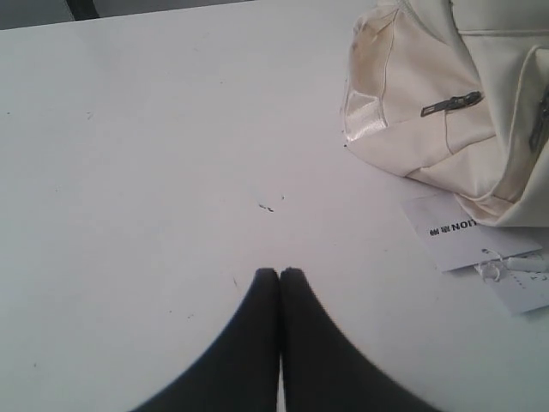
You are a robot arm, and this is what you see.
I'm trying to tell which is farther from the camera, the point at (x=55, y=61) or the point at (x=497, y=226). Reply in plain English.
The point at (x=55, y=61) is the farther one.
Depth to the point at (x=515, y=318), please. A rough figure will do. Reply in plain English.
I'd say 23 cm.
Between the point at (x=459, y=68) and the point at (x=80, y=372), which is at greater depth? Reply in plain English.
It would be the point at (x=459, y=68).
Along the viewing direction, how far away is the point at (x=400, y=268)? A rough figure will do. Reply in plain English.
It's 27 cm away.
Work out how far the point at (x=41, y=285) is from the camera's viewpoint. A rough figure will do. Reply in plain English.
The camera is 29 cm from the point at (x=41, y=285).
